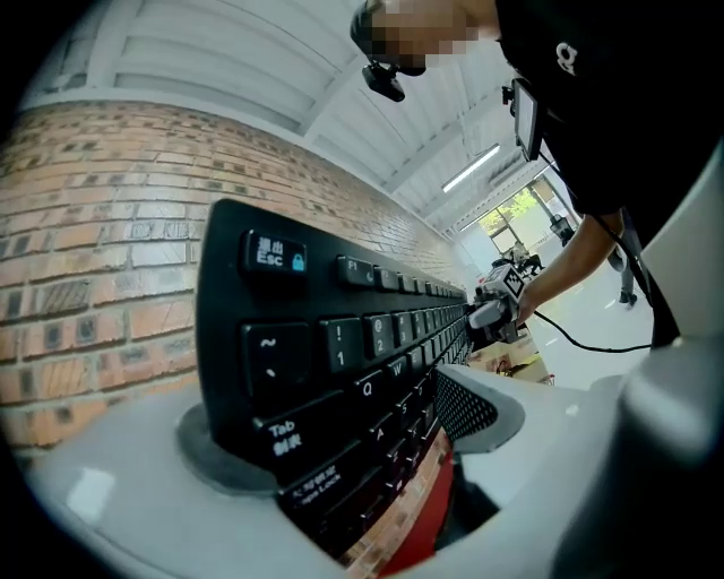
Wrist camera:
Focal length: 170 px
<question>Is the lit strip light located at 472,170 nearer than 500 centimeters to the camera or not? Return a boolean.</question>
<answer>true</answer>
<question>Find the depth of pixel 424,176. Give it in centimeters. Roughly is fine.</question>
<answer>About 258 centimeters.</answer>
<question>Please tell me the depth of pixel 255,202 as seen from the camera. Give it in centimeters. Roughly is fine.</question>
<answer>Roughly 43 centimeters.</answer>
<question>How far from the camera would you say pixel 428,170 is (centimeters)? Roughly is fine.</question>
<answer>About 244 centimeters from the camera.</answer>
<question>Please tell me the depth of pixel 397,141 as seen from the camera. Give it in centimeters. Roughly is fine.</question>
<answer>Roughly 173 centimeters.</answer>
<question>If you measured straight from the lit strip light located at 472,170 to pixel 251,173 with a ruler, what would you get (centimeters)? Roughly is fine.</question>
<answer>roughly 325 centimeters</answer>
